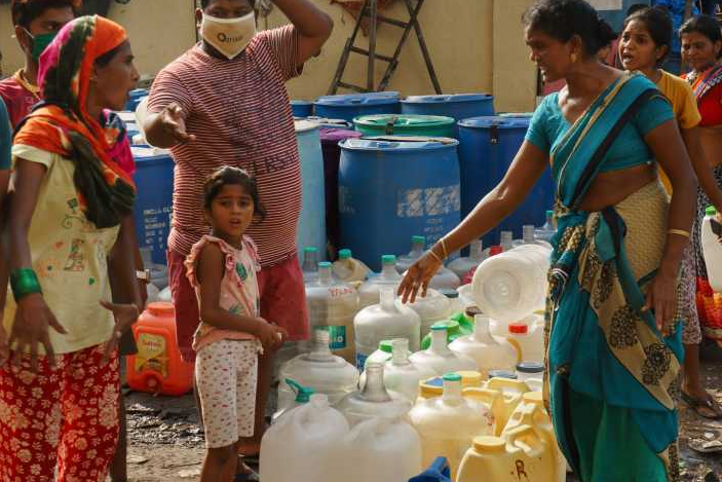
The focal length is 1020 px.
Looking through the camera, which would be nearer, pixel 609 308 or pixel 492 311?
pixel 609 308

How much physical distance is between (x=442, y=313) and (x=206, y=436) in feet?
6.68

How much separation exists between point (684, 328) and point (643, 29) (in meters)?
1.41

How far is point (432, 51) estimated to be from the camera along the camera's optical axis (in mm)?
12326

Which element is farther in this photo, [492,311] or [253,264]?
[492,311]

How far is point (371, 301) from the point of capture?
5203 mm

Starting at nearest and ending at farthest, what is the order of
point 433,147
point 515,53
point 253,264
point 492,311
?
point 253,264, point 492,311, point 433,147, point 515,53

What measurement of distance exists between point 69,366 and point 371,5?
9745 mm

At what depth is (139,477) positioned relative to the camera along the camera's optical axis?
4.15m

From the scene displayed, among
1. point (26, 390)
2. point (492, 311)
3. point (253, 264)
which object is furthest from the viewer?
point (492, 311)

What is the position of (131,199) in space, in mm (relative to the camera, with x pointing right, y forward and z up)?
(-664, 2962, 119)

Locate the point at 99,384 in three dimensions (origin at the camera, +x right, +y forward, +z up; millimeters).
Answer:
(-753, 2932, -414)

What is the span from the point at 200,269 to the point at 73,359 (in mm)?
618

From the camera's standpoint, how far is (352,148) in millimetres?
5905

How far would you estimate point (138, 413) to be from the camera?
4.88 meters

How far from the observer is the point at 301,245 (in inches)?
226

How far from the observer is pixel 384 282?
5.16m

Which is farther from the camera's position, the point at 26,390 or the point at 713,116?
the point at 713,116

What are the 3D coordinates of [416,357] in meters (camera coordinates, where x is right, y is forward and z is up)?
(0.22, 4.05, -0.46)

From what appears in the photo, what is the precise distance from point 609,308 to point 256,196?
1252mm

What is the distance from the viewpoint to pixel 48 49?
9.42 feet

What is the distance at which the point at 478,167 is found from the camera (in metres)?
6.54

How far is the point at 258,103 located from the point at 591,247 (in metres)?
1.48
